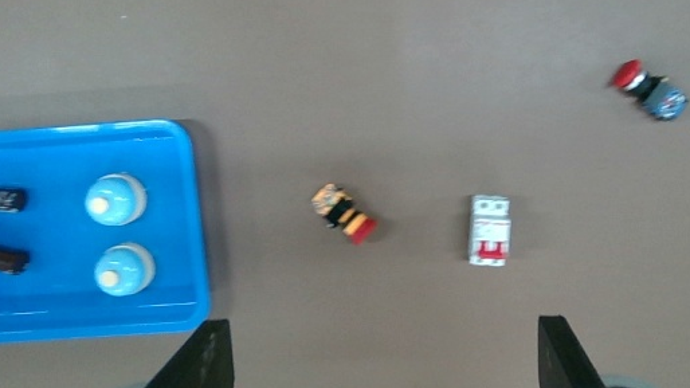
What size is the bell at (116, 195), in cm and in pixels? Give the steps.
True size ~ 6.3 cm
Edges: (116, 173), (116, 226)
Apparent size = 226 - 173 = 53 px
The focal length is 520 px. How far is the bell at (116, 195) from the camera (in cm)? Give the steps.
Depth = focal length * true size / apparent size = 520 * 6.3 / 53 = 61.8 cm
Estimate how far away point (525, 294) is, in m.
0.640
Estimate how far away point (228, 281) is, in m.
0.657
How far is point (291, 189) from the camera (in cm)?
64.2
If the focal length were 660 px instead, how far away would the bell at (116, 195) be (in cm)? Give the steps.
Depth = focal length * true size / apparent size = 660 * 6.3 / 53 = 78.5 cm
